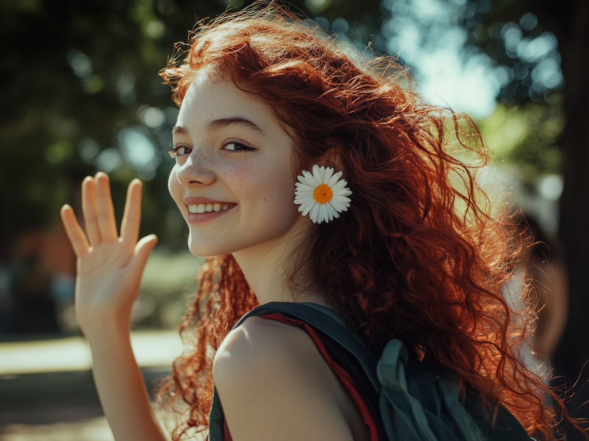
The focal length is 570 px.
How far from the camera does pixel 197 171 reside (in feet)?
5.32

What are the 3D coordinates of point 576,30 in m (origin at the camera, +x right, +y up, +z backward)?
(2.36, 1.59, -4.70)

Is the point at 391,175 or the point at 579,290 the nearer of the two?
the point at 391,175

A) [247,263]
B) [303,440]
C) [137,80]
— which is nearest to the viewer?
[303,440]

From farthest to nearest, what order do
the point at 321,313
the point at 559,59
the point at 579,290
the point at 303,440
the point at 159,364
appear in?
the point at 159,364
the point at 559,59
the point at 579,290
the point at 321,313
the point at 303,440

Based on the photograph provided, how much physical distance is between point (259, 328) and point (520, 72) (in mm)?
5882

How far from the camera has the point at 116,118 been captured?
343 inches

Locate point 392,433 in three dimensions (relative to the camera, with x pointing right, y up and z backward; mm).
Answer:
(218, -476, -1260)

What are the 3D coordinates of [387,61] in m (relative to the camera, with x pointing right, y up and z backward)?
(0.34, 0.59, -2.08)

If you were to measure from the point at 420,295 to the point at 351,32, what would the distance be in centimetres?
513

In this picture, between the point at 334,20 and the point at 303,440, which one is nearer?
the point at 303,440

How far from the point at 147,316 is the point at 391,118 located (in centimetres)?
1918

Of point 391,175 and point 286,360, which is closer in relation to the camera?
point 286,360

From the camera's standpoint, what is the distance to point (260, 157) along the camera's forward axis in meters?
1.61

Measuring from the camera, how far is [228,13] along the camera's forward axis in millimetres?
4913

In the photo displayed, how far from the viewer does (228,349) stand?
1.27m

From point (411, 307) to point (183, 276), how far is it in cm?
1910

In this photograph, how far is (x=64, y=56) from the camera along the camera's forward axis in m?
6.07

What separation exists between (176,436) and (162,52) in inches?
199

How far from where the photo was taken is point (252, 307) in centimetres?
219

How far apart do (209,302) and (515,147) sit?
15.7 metres

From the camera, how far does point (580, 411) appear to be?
430 centimetres

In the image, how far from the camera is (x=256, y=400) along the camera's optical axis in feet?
3.98
